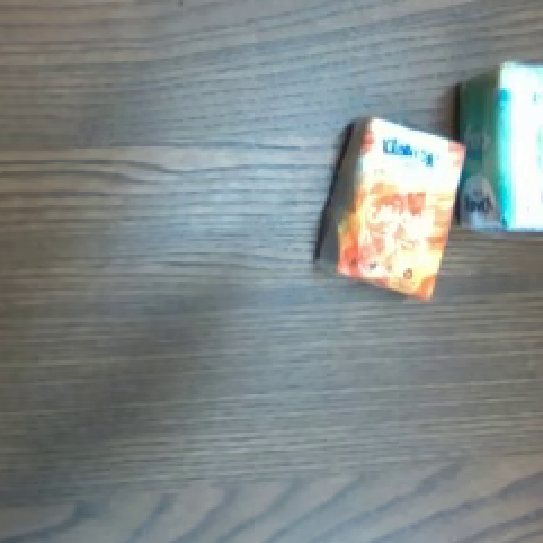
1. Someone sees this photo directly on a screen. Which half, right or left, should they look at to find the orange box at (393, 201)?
right
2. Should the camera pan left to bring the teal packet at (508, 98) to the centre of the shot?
no
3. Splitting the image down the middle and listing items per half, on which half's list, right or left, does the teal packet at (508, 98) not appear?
left
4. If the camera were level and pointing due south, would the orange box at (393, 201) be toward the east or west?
west
